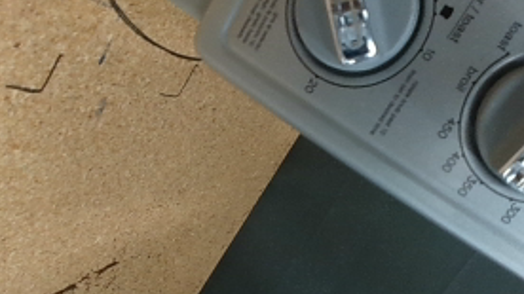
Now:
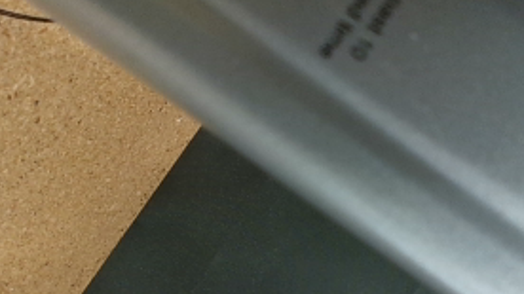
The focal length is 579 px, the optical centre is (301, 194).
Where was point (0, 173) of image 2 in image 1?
[192, 156]
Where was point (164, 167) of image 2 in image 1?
[289, 142]
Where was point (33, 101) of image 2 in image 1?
[212, 109]
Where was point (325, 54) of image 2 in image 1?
[372, 133]
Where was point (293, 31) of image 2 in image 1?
[361, 126]
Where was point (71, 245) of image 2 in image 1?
[228, 203]
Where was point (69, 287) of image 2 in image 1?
[225, 233]
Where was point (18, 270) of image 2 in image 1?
[196, 220]
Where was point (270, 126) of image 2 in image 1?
[355, 156]
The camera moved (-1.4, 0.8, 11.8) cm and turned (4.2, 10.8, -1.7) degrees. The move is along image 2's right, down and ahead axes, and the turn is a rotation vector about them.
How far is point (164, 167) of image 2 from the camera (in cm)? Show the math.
Match in image 1: (289, 142)
Lens distortion: small
With the camera's turn undone = (289, 142) rotated by (-4.2, -10.8, 1.7) degrees = (179, 182)
Parallax in x = 179 - 164 = 15 px
Pixels from centre = 179 - 301 = -122 px
Depth = (focal length * move right - pixels from centre * move ahead) / parallax = (579 * (-1.4) - (-122) * 11.8) / 15 = (-810.6 - (-1439.6)) / 15 = 629 / 15 = 41.9 cm
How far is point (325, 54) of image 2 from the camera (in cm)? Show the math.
Match in image 1: (372, 133)
Lens distortion: small
With the camera's turn undone = (372, 133) rotated by (-4.2, -10.8, 1.7) degrees = (263, 176)
Parallax in y = 176 - 54 = 122 px
Pixels from centre = 176 - 194 = -18 px
Depth = (focal length * move down - pixels from centre * move ahead) / parallax = (579 * 0.8 - (-18) * 11.8) / 122 = (463.2 - (-212.4)) / 122 = 675.6 / 122 = 5.5 cm
